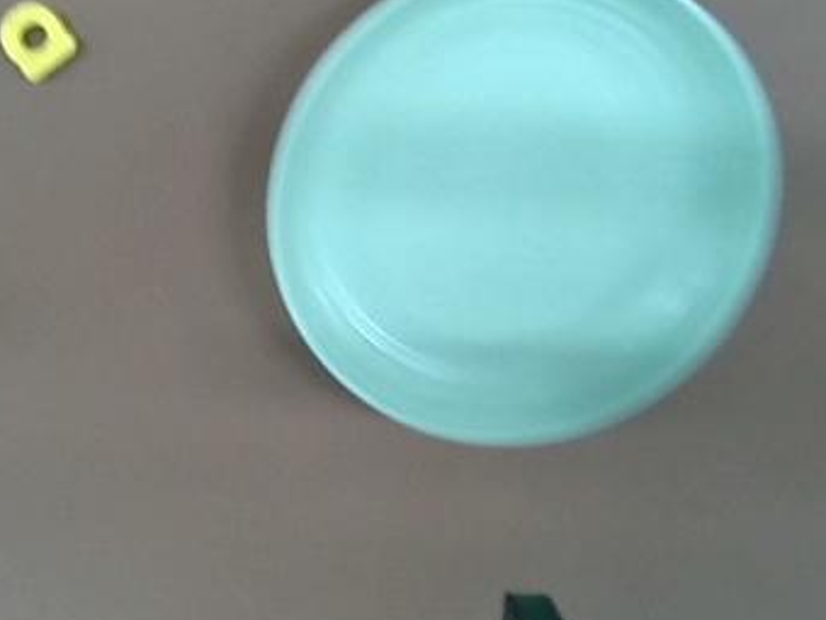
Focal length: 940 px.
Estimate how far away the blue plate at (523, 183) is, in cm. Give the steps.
True size: about 19.9 cm
Edges: (268, 198), (778, 198)
Size in the image = 778 - 268 = 510 px
Distance = focal length * true size / size in the image = 940 * 19.9 / 510 = 36.7 cm
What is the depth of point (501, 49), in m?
0.36
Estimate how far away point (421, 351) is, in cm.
40.5
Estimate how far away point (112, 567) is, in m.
0.45
